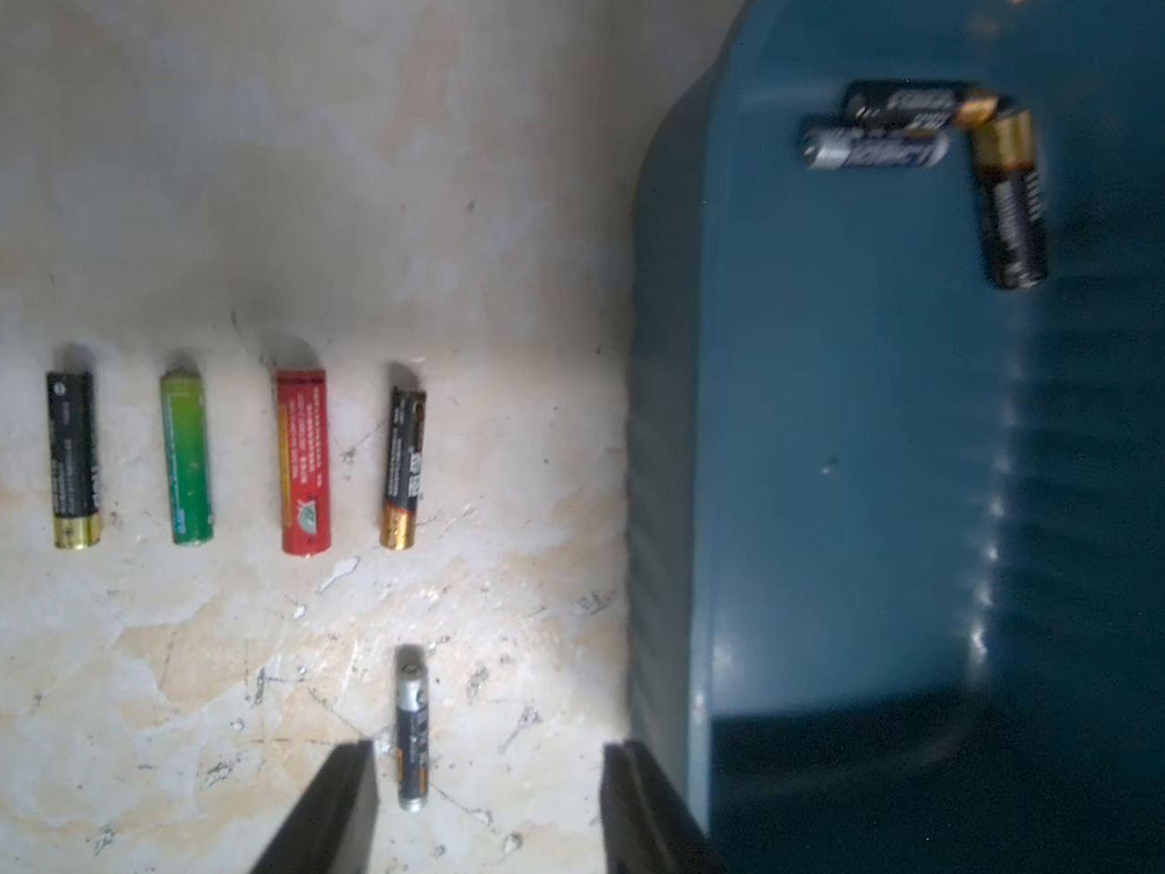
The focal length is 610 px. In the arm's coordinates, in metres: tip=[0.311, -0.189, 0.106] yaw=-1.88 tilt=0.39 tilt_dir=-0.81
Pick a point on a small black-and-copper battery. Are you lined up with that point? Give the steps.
Small black-and-copper battery: at (402, 487)
Going straight down, the gripper lands at: (446, 562)
Offset right in the picture ≈ -0.013 m
Offset up in the picture ≈ 0.025 m
Picture right, in the arm's axes = (cos(yaw), sin(yaw)) = (cos(-1.88), sin(-1.88)) = (-0.304, -0.953)
Picture up, in the arm's axes = (-sin(yaw), cos(yaw)) = (0.953, -0.304)
Move = offset right · picture right + offset up · picture up = -0.013 · (-0.304, -0.953) + 0.025 · (0.953, -0.304) = (0.028, 0.005) m
Goal = tip + move = (0.311, -0.189) + (0.028, 0.005) = (0.339, -0.184) m
Length of the move = √(0.028² + 0.005²) = 0.028 m
Lined up (within 0.02 m)? 0.028 ≥ 0.02, so no
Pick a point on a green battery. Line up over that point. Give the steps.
Green battery: at (179, 386)
Going straight down, the gripper lands at: (446, 562)
Offset right in the picture ≈ -0.069 m
Offset up in the picture ≈ 0.051 m
Picture right, in the arm's axes = (cos(yaw), sin(yaw)) = (cos(-1.88), sin(-1.88)) = (-0.304, -0.953)
Picture up, in the arm's axes = (-sin(yaw), cos(yaw)) = (0.953, -0.304)
Move = offset right · picture right + offset up · picture up = -0.069 · (-0.304, -0.953) + 0.051 · (0.953, -0.304) = (0.070, 0.050) m
Goal = tip + move = (0.311, -0.189) + (0.070, 0.050) = (0.381, -0.139) m
Length of the move = √(0.070² + 0.050²) = 0.086 m
Lined up already (within 0.02 m)? 0.086 ≥ 0.02, so no
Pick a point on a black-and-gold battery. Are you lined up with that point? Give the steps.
Black-and-gold battery: at (65, 386)
Going straight down, the gripper lands at: (446, 562)
Offset right in the picture ≈ -0.095 m
Offset up in the picture ≈ 0.052 m
Picture right, in the arm's axes = (cos(yaw), sin(yaw)) = (cos(-1.88), sin(-1.88)) = (-0.304, -0.953)
Picture up, in the arm's axes = (-sin(yaw), cos(yaw)) = (0.953, -0.304)
Move = offset right · picture right + offset up · picture up = -0.095 · (-0.304, -0.953) + 0.052 · (0.953, -0.304) = (0.078, 0.075) m
Goal = tip + move = (0.311, -0.189) + (0.078, 0.075) = (0.389, -0.114) m
Length of the move = √(0.078² + 0.075²) = 0.108 m
Lined up (within 0.02 m)? 0.108 ≥ 0.02, so no
